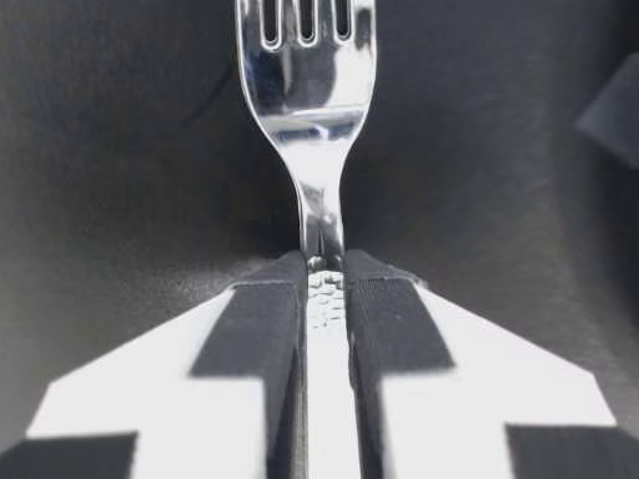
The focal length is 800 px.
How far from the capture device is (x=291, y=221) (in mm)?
164

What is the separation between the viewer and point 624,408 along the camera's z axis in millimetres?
194

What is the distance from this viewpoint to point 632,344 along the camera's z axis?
0.615ft

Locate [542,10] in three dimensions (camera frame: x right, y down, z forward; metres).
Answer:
(0.043, -0.045, 0.154)

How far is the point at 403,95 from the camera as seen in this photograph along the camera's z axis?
0.518 feet

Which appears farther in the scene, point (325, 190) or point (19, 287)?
point (19, 287)

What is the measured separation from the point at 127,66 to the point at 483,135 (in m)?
0.072

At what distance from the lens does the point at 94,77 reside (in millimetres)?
151

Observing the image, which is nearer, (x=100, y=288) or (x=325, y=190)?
(x=325, y=190)

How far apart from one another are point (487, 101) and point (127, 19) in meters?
0.071

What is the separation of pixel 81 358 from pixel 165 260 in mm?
30

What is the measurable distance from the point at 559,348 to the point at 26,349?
0.120 meters

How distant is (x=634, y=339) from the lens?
187mm

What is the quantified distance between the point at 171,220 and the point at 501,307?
0.248 ft

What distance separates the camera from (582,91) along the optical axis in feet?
0.530

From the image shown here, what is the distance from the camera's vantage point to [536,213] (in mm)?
172

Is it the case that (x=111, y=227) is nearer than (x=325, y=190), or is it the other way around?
(x=325, y=190)

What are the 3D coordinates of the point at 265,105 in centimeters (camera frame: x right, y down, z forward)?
(-0.9, -2.3, 13.5)

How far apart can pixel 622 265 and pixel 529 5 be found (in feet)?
0.209

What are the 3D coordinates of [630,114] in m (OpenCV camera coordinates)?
(0.065, -0.026, 0.164)

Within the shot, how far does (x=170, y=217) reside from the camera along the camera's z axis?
164 mm
